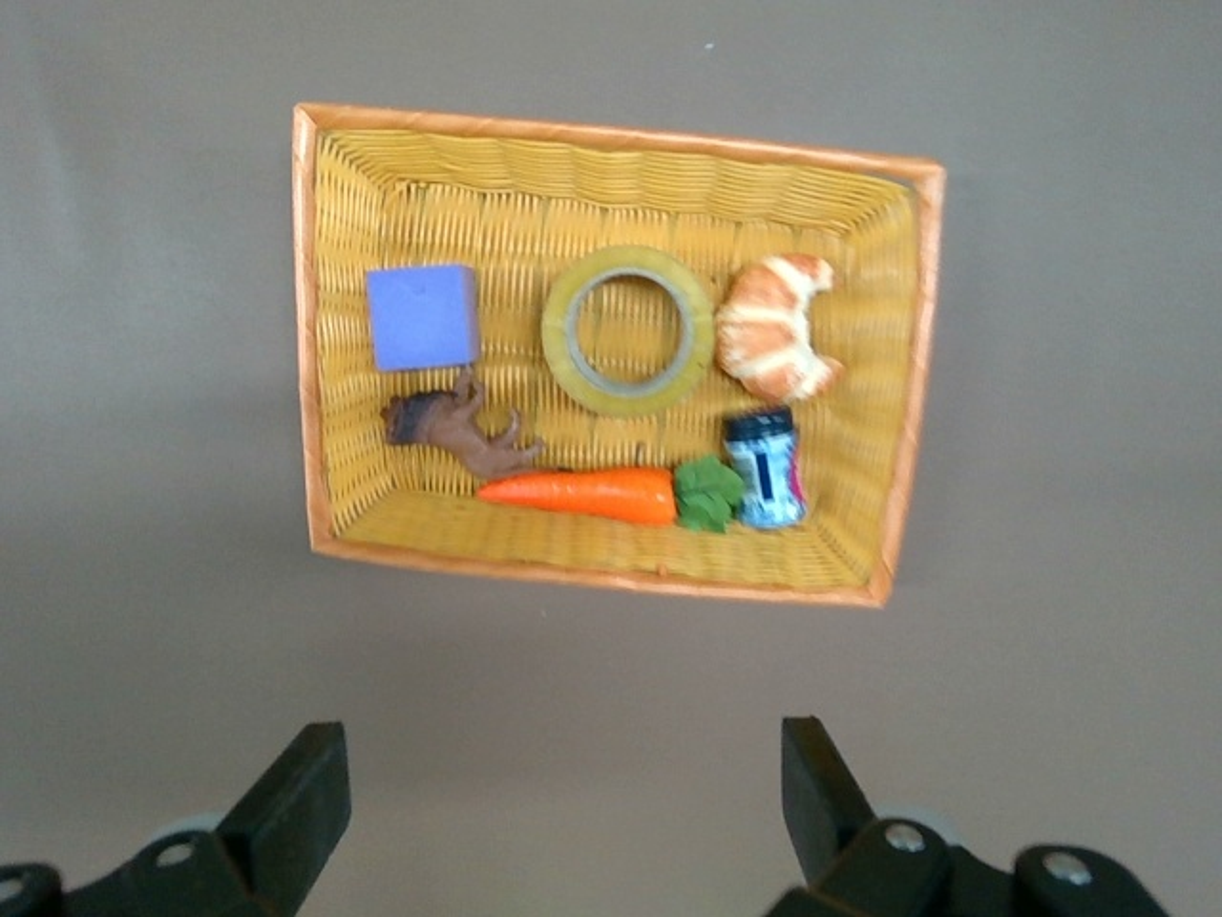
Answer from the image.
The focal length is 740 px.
<question>Pick the item nearer the photo's left edge: the orange carrot or the blue-purple foam block at (422,306)?
(A) the blue-purple foam block
(B) the orange carrot</question>
<answer>(A) the blue-purple foam block</answer>
<question>Suppose the tape is dragged straight away from the blue-purple foam block at (422,306). Which way does it move in the camera's view, left or right?
(A) right
(B) left</question>
<answer>(A) right</answer>
<question>If the ratio of the length of the yellow wicker basket at (510,199) to the length of the tape were reported as greater than 1, would that be an error?
(A) yes
(B) no</question>
<answer>(B) no</answer>
<question>To fill a windowsill from end to end, which would you need a greater number of, the yellow wicker basket at (510,199) or the tape?
(A) the tape
(B) the yellow wicker basket</question>
<answer>(A) the tape</answer>
